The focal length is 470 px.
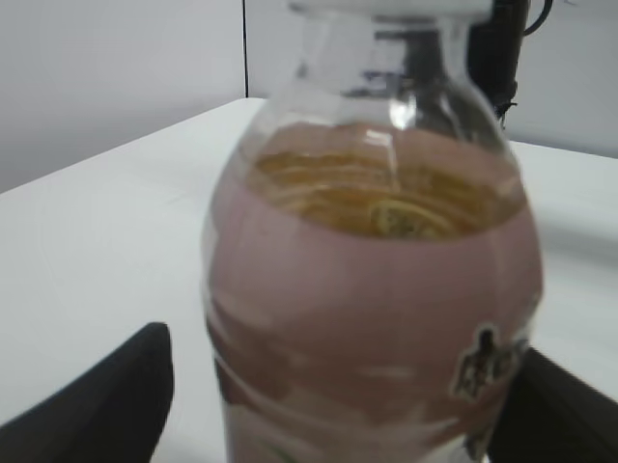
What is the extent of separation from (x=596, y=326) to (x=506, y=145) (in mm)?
321

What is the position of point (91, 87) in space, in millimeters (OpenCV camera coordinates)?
(-253, -149, 556)

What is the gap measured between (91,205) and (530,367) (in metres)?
0.401

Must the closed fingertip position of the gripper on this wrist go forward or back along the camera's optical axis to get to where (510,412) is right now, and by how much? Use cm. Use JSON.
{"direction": "back", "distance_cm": 2.2}

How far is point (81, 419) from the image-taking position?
7.7 centimetres

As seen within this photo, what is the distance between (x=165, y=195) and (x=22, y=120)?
0.193m

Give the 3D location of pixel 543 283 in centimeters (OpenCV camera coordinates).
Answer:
(16.5, 4.7, 33.7)

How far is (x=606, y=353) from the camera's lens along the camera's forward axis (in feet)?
0.903

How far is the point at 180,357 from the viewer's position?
0.263 m

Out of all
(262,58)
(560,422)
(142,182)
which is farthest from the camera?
(262,58)

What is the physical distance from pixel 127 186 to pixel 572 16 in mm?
491

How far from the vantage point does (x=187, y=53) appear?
2.166 ft

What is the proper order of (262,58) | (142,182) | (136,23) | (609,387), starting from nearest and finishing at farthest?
(609,387), (142,182), (136,23), (262,58)

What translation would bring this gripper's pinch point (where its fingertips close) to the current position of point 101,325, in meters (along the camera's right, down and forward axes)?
(-0.126, 0.030, 0.165)

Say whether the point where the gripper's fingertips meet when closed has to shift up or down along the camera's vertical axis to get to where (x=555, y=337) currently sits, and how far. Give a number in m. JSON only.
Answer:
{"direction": "down", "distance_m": 0.037}

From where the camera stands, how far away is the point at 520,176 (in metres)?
0.496

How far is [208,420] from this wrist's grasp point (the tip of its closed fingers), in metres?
0.135

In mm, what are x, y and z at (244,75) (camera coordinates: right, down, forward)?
(-103, -225, 764)

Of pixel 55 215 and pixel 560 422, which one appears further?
pixel 55 215

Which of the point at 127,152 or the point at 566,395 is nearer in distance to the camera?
the point at 566,395

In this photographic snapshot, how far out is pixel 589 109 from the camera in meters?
0.542

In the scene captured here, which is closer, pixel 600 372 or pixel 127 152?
pixel 600 372

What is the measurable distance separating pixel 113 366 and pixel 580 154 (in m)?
0.587

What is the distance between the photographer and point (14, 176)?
50.7 cm

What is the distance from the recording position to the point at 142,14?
23.10 inches

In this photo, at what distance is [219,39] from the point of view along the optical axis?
697 millimetres
